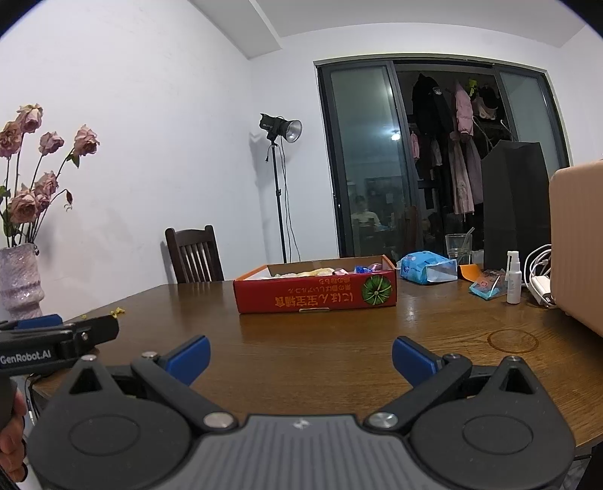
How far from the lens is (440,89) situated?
6.881 ft

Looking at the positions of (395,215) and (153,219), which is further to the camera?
(395,215)

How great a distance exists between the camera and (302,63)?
189.4 centimetres

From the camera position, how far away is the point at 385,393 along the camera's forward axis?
246mm

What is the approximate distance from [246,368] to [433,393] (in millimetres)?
300

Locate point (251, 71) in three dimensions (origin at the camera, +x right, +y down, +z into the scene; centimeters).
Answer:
(-45.2, -177.9, 198.1)

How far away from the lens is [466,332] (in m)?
0.34

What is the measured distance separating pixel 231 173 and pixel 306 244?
0.79m

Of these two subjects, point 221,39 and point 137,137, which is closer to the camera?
point 137,137

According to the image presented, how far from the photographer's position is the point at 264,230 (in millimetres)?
2215

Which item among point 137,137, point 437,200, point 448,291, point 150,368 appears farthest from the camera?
point 437,200

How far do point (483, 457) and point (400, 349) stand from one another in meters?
0.09

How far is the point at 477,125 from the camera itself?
241.4 cm

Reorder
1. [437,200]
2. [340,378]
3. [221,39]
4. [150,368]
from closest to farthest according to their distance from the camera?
[150,368] < [340,378] < [221,39] < [437,200]

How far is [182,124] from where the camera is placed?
1.20 meters

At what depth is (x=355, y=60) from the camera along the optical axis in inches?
72.11

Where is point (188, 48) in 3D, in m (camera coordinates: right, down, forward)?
(-0.670, -1.320, 1.145)

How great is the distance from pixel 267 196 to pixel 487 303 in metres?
1.95

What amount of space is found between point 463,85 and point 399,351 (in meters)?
3.24

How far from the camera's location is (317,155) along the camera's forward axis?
201.8cm

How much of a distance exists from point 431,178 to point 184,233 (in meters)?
3.02

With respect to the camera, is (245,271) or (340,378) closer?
(340,378)

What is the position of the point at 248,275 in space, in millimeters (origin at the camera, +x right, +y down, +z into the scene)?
(-123, 6, 633)
